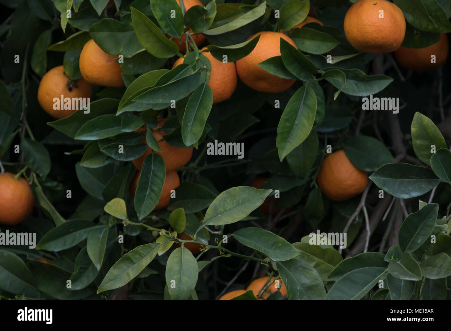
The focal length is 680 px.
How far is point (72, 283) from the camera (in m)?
0.873
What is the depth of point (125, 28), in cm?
83.2
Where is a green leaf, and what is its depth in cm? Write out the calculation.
Location: (296, 121)
Edges: (280, 159), (309, 87)
Size in pixels = sqrt((309 - 280)^2 + (159 - 87)^2) = 78 px
True size ≈ 9.1 cm
Distance = focal length * true size / size in pixels = 680 * 9.1 / 78 = 79.3 cm
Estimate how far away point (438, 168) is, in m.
0.780
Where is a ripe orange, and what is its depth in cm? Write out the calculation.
Location: (219, 77)
Edges: (183, 57), (232, 94)
Size in pixels = sqrt((232 - 183)^2 + (94 - 57)^2) = 61 px
True size ≈ 7.4 cm
Distance = focal length * true size / size in pixels = 680 * 7.4 / 61 = 82.5 cm
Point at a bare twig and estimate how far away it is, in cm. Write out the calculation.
Location: (367, 228)
Edges: (364, 204), (367, 251)
Size in pixels = sqrt((367 - 364)^2 + (251 - 204)^2) = 47 px
True size ≈ 6.3 cm
Distance = focal length * true size / size in pixels = 680 * 6.3 / 47 = 91.1 cm
